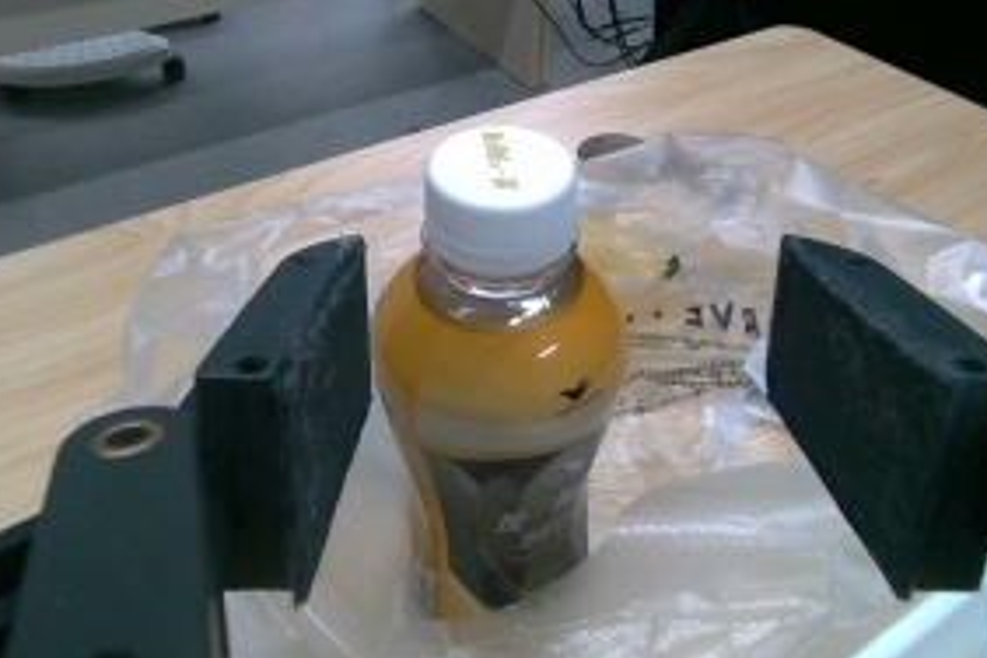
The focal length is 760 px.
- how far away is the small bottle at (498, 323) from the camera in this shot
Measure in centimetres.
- It's about 15.3 centimetres away.
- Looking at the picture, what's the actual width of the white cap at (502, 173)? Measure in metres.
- It's about 0.029 metres across.
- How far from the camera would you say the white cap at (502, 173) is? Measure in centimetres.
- It's roughly 14.6 centimetres from the lens.
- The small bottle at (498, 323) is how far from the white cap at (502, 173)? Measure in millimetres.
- Straight line: 30 millimetres.
